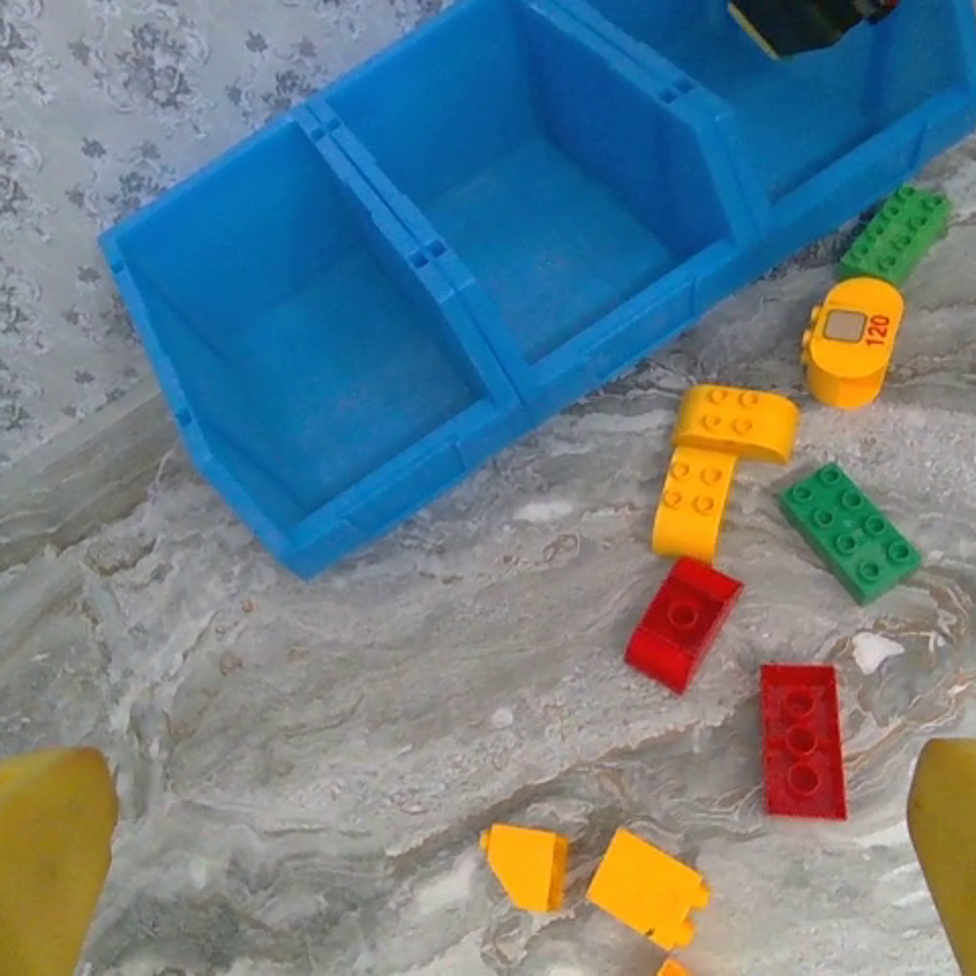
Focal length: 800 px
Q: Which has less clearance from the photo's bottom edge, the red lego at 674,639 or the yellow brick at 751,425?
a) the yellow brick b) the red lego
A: b
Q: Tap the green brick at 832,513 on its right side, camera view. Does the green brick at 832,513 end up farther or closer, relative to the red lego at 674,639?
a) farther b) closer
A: b
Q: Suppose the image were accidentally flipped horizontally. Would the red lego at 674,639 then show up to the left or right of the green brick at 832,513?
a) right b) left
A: a
